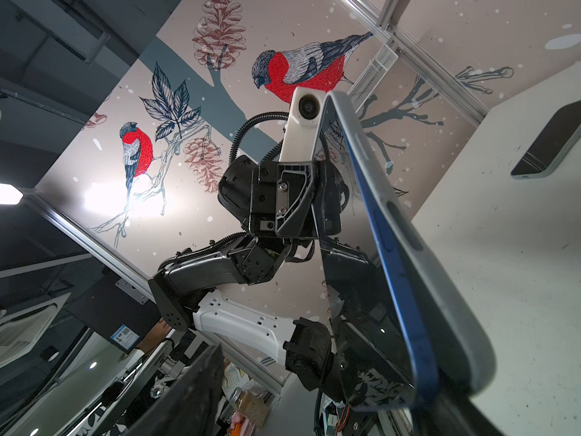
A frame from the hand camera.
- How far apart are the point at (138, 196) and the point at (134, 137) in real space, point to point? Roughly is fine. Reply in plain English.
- The point at (138, 196) and the point at (134, 137) sit about 17 centimetres from each other.
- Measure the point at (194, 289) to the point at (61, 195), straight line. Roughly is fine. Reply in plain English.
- The straight-line distance between the point at (194, 289) and the point at (61, 195) is 65 centimetres.
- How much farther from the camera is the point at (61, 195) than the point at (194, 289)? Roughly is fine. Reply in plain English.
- The depth of the point at (61, 195) exceeds that of the point at (194, 289) by 35 centimetres.
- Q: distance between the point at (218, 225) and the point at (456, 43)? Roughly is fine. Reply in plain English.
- The 3D distance between the point at (218, 225) and the point at (456, 43) comes to 84 centimetres.
